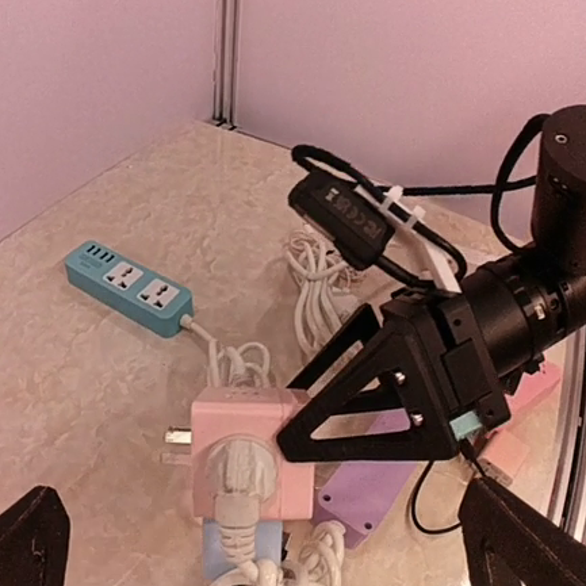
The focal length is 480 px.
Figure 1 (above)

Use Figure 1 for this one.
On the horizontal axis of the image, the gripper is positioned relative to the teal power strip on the right.
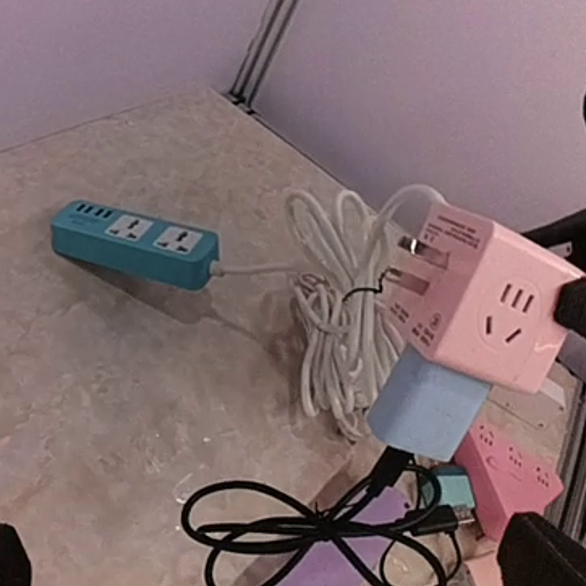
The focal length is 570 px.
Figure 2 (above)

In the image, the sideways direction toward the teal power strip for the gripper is left.
